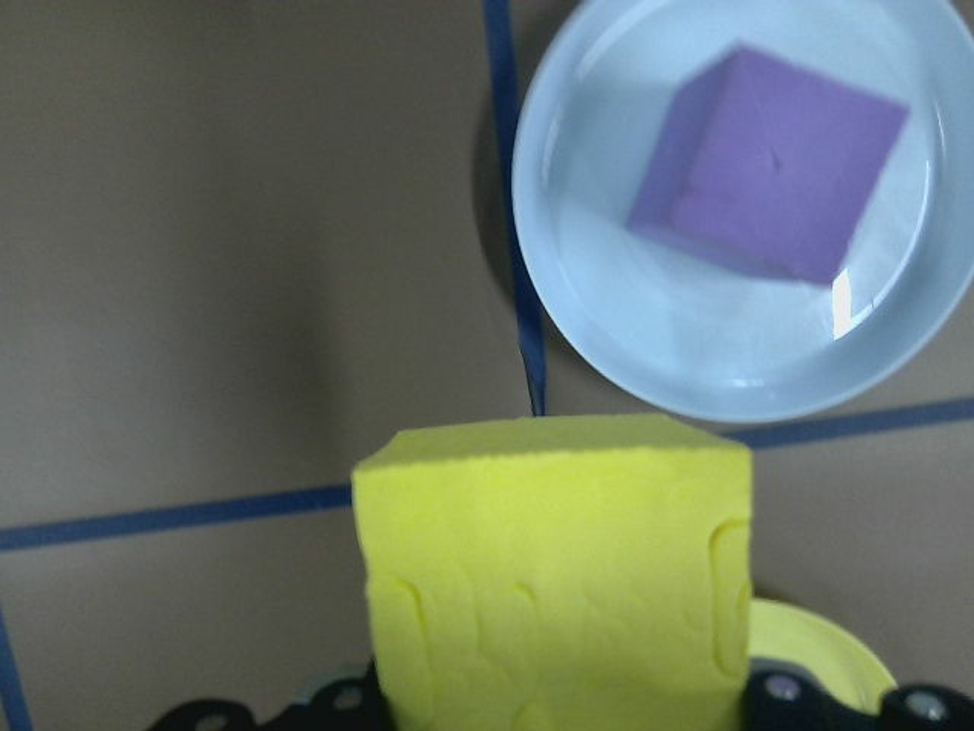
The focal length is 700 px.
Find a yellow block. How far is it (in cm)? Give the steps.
Location: (557, 571)
Edges: (366, 572), (749, 572)
Apparent span = 749 - 366 = 383 px
True span ≈ 6.0 cm
Distance from the camera = focal length × true span / apparent span = 700 × 6.0 / 383 = 11.0 cm
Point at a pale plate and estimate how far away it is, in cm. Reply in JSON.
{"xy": [853, 303], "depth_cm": 29.2}
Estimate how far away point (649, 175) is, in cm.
27.5
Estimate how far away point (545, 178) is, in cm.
28.1
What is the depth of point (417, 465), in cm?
10.8
